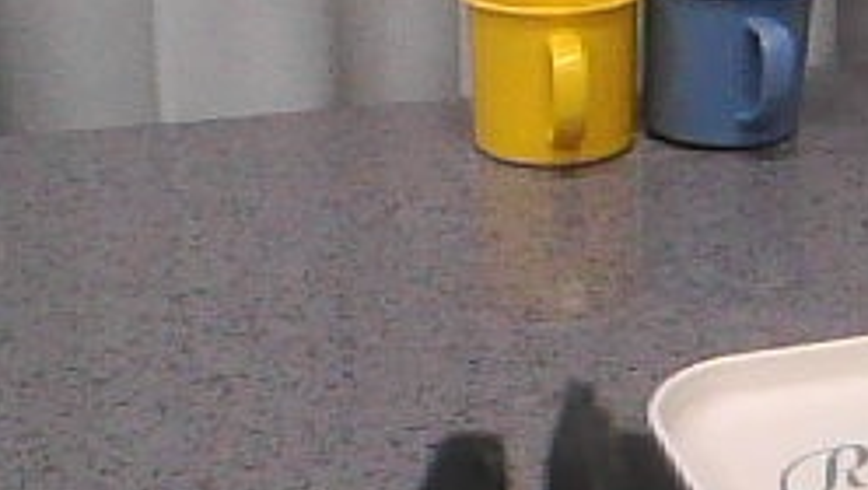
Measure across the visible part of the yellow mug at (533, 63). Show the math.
Actual size ≈ 6.5 cm
Edge pixels: (474, 63), (635, 63)
Apparent size = 635 - 474 = 161 px
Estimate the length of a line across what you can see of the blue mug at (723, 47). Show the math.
Actual size ≈ 6.7 cm
Edge pixels: (649, 47), (806, 47)
Apparent size = 806 - 649 = 157 px
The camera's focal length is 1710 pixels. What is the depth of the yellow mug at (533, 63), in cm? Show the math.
Depth = focal length · actual size / apparent size = 1710 · 6.5 / 161 = 69.0 cm
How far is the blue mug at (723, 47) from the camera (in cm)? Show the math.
Depth = focal length · actual size / apparent size = 1710 · 6.7 / 157 = 73.0 cm
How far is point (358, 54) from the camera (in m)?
0.78
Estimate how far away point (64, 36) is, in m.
0.75
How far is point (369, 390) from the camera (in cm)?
51.8
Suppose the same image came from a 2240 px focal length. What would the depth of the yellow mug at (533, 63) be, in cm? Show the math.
Depth = focal length · actual size / apparent size = 2240 · 6.5 / 161 = 90.4 cm
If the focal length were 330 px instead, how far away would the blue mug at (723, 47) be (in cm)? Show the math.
Depth = focal length · actual size / apparent size = 330 · 6.7 / 157 = 14.1 cm
